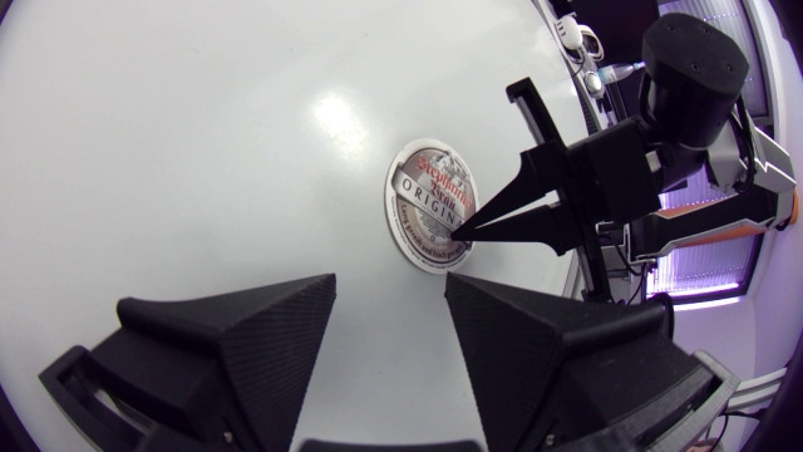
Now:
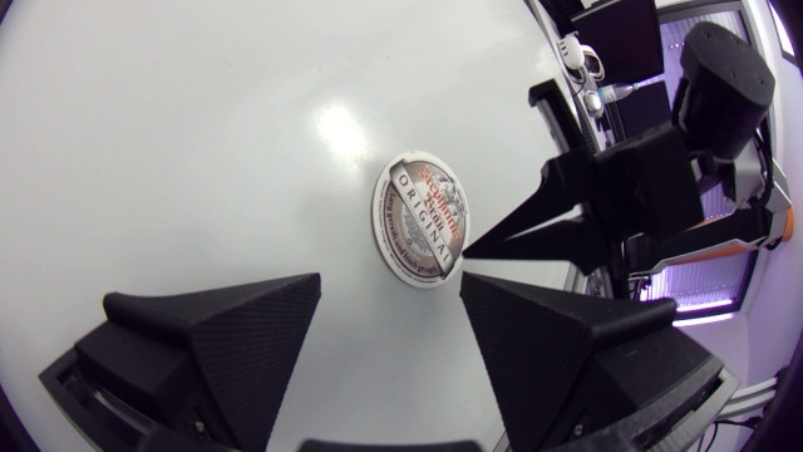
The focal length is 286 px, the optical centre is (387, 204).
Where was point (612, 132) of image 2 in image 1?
[614, 113]
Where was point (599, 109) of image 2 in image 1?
[599, 90]
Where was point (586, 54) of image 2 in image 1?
[584, 34]
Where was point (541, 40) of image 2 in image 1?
[538, 21]
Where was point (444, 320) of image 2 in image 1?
hidden
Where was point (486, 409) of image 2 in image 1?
hidden
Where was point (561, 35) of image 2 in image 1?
[558, 16]
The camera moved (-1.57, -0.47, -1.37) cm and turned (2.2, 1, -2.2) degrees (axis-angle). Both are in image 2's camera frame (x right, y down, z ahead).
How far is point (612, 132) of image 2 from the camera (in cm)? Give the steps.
Same point in image 1: (614, 113)
Lens distortion: too large to triangulate
Depth ≈ 129.6 cm
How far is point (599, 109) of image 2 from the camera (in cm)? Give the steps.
Same point in image 1: (599, 90)
Lens distortion: too large to triangulate
Depth ≈ 88.0 cm
